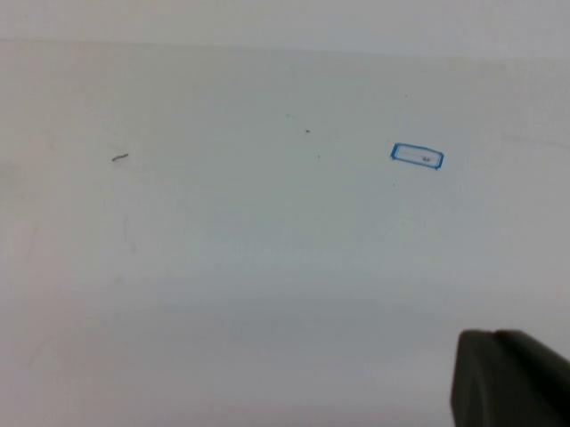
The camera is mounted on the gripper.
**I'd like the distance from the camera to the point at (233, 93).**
456 mm

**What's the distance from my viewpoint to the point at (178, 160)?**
389 mm

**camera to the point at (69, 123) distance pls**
416 mm

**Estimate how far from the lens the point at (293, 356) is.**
277 mm

